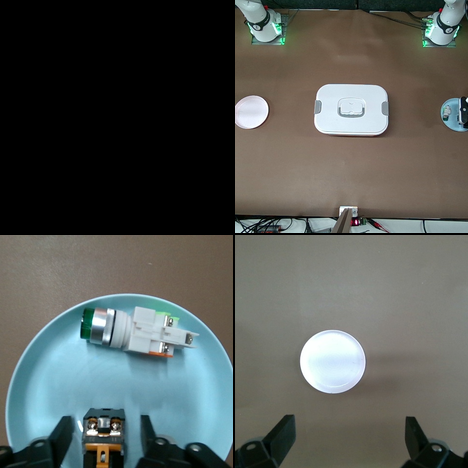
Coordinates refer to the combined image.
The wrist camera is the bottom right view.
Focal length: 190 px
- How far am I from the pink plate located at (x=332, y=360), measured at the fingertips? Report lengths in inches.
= 15.8
